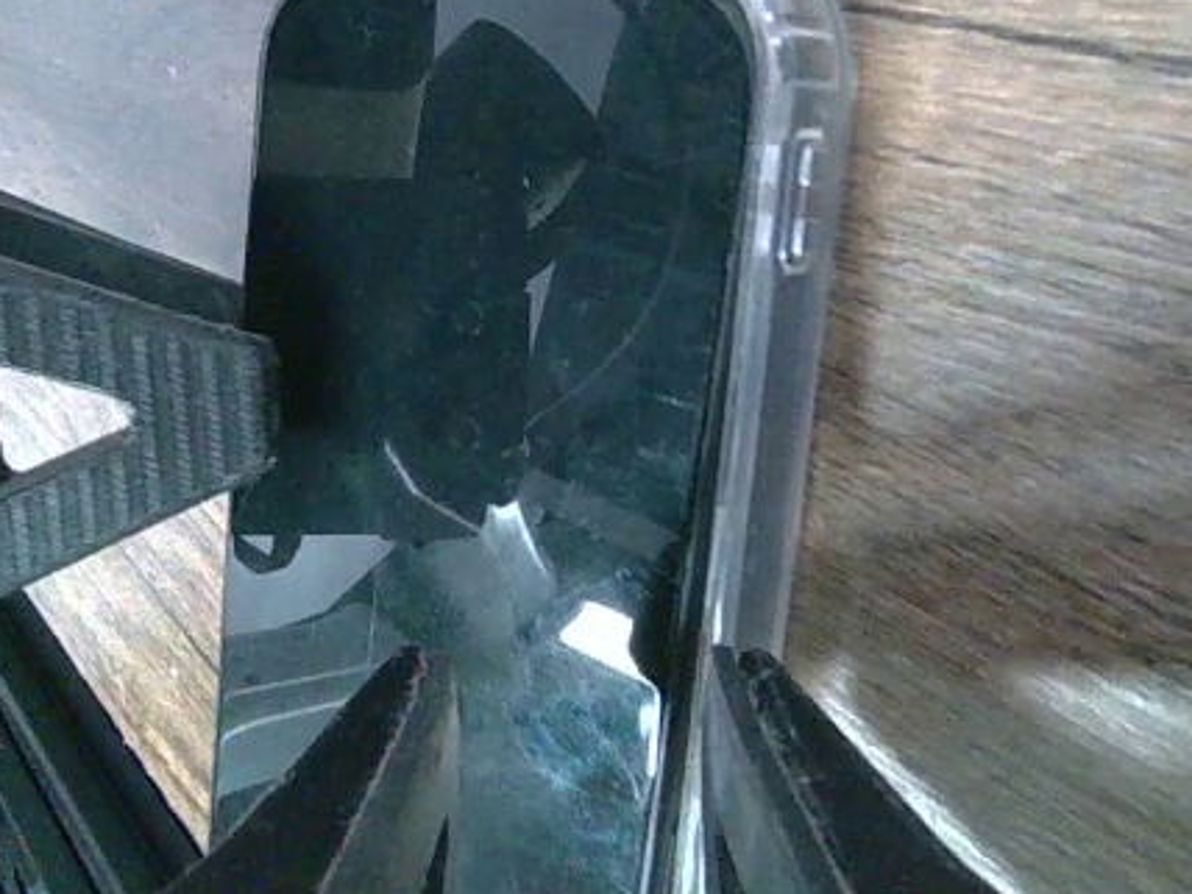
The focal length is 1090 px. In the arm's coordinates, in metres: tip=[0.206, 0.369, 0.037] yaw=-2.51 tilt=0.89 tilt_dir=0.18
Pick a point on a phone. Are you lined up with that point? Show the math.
Phone: pixel (552, 154)
Spot straight below the gripper: (630, 695)
Gap right in the picture ≈ -0.011 m
Gap up in the picture ≈ 0.049 m
Picture right, in the arm's axes = (cos(yaw), sin(yaw)) = (cos(-2.51), sin(-2.51)) = (-0.807, -0.590)
Picture up, in the arm's axes = (-sin(yaw), cos(yaw)) = (0.590, -0.807)
Move = gap right * picture right + gap up * picture up = -0.011 * (-0.807, -0.590) + 0.049 * (0.590, -0.807) = (0.038, -0.033) m
New position = tip + move = (0.206, 0.369) + (0.038, -0.033) = (0.244, 0.336) m
Distance to move = sqrt(0.038^2 + (-0.033)^2) = 0.050 m
Lined up (within 0.02 m)? 0.050 >= 0.02, so no
